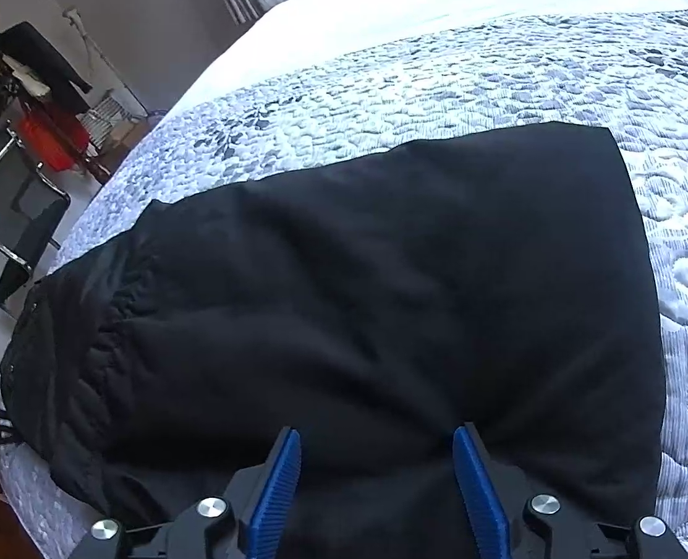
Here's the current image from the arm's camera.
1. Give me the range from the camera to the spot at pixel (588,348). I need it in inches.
4.3 in.
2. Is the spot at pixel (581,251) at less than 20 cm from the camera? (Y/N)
Y.
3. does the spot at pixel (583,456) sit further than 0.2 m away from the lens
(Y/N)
N.
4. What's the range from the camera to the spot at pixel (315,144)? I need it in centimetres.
36.0 cm.
